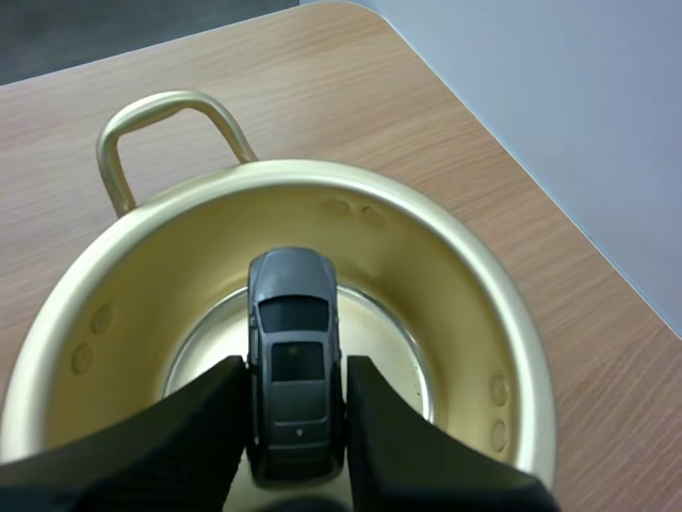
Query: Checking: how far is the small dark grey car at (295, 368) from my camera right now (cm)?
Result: Approx. 10.7 centimeters
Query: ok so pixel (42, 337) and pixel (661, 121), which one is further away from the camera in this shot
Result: Pixel (661, 121)
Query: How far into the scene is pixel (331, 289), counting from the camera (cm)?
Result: Approx. 12.0 centimeters
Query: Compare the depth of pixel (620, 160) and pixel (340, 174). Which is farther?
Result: Pixel (620, 160)
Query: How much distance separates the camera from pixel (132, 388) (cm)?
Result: Approx. 16.8 centimeters
